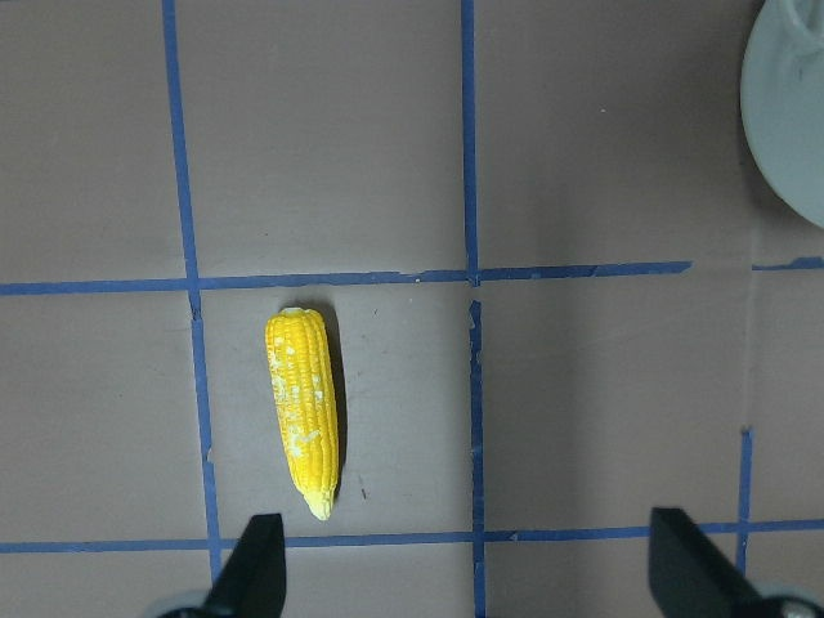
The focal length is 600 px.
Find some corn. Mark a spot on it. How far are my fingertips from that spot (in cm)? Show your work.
Where the fingertips would meet: at (461, 525), depth ≈ 16.0 cm
Corn: at (296, 334), depth ≈ 47.2 cm
Ahead = object depth - fingertip depth = 47.2 - 16.0 = 31.2 cm
Right of the fingertips ≈ -10.6 cm
Down from the fingertips ≈ -3.9 cm
Distance = sqrt(ahead^2 + right^2 + down^2) = sqrt(31.2^2 + (-10.6)^2 + (-3.9)^2) = 33.2 cm
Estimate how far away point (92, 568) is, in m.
0.550
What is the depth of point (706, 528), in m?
0.543
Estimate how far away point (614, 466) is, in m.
0.535
